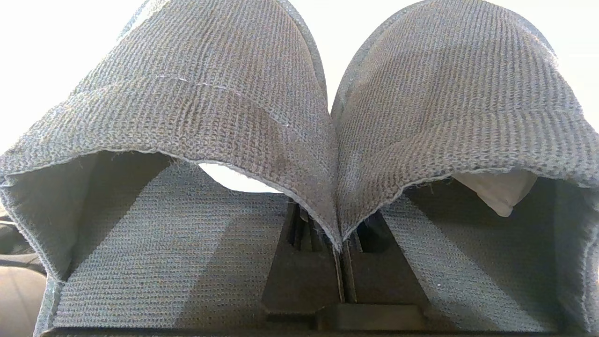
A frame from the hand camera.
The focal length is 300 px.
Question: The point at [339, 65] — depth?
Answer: around 437 mm

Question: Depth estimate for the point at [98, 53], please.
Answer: around 435 mm

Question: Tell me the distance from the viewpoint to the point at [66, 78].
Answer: around 443 mm

